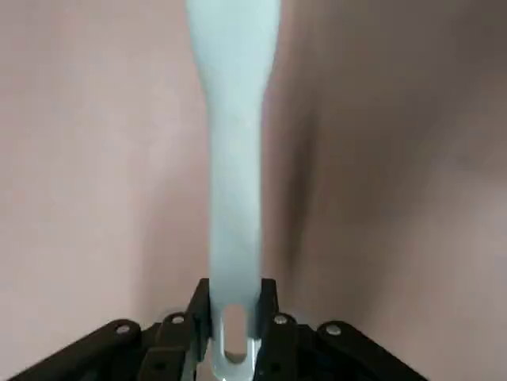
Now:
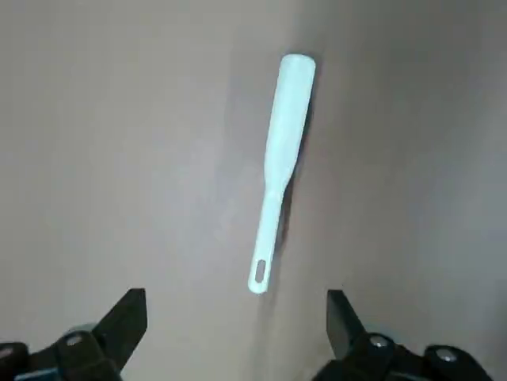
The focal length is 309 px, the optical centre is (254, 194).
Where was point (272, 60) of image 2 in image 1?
out of view
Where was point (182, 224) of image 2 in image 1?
out of view
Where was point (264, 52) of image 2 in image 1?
out of view
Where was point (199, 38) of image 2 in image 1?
out of view
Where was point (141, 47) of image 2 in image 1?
out of view
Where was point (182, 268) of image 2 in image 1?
out of view
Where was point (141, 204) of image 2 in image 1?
out of view
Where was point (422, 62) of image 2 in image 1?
out of view
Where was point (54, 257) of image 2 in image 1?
out of view
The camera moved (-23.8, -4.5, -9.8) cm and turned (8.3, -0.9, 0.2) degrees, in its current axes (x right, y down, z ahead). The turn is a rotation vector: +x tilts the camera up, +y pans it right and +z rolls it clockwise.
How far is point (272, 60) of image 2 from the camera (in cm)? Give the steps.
Match in image 1: out of view, so can't triangulate
Depth ≈ 37.2 cm
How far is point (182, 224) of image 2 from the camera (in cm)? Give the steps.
Match in image 1: out of view, so can't triangulate
Depth ≈ 44.1 cm
